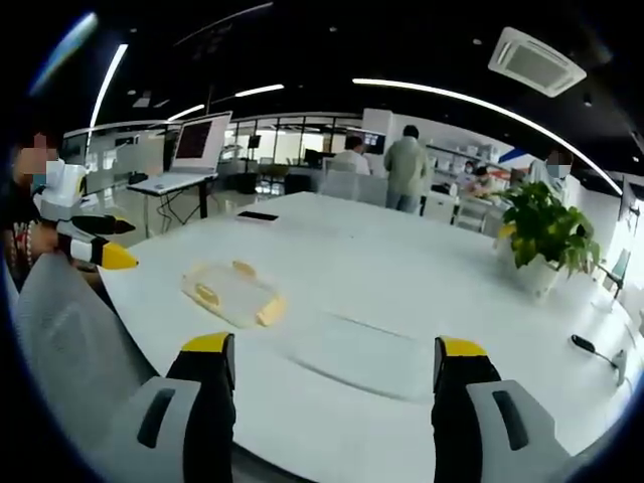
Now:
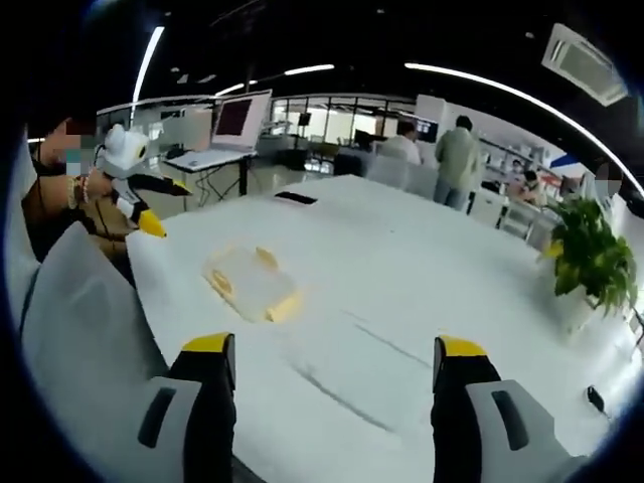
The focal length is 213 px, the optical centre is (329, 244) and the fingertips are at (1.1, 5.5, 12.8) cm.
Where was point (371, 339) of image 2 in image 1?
[360, 328]
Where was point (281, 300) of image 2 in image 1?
[266, 305]
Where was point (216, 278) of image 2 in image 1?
[200, 291]
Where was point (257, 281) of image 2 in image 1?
[241, 290]
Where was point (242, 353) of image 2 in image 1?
[240, 357]
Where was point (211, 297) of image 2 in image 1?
[196, 310]
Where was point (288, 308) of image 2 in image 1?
[275, 312]
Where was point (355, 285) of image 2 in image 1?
[332, 285]
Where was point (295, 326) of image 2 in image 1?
[286, 327]
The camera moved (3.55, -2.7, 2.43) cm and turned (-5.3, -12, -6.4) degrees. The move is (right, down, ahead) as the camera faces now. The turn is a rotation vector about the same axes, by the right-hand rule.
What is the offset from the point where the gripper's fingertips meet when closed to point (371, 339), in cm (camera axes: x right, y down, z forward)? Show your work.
In image 1: (360, 328)
Lens distortion: too large to triangulate
Depth ≈ 27.0 cm
Right of the camera ≈ 5.8 cm
Down from the camera ≈ 13.1 cm
From the fingertips = (right, down, depth) - fingertips = (5.8, 13.1, 27.0) - (1.1, 5.5, 12.8) = (4.7, 7.6, 14.2) cm
Between the fingers? no
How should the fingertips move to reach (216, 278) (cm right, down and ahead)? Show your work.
In image 1: (200, 291)
Lens distortion: too large to triangulate
Depth ≈ 29.9 cm
Right of the camera ≈ -17.8 cm
Down from the camera ≈ 5.2 cm
From the fingertips = (right, down, depth) - fingertips = (-17.8, 5.2, 29.9) - (1.1, 5.5, 12.8) = (-18.9, -0.3, 17.1) cm
Between the fingers? no
